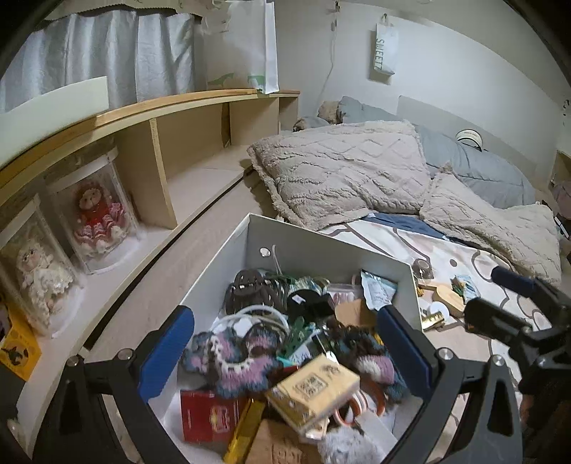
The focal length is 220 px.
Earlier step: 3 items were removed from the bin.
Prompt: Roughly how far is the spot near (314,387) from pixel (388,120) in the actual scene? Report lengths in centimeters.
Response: about 94.5 centimetres

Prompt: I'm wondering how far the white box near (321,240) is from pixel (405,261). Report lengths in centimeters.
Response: about 27.1 centimetres

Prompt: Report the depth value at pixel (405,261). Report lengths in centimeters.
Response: about 45.4 centimetres

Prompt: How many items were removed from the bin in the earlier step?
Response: 3 items

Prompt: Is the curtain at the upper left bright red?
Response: No, the curtain is grey.

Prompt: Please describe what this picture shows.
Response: The picture shows a white bin filled with assorted small items beside a bed with quilted cushions, with wooden shelving holding dolls in clear containers on the left and dark gripper parts in the foreground.

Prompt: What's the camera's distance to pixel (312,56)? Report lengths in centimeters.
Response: about 87.5 centimetres

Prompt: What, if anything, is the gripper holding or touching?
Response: The gripper does not appear to be holding anything.

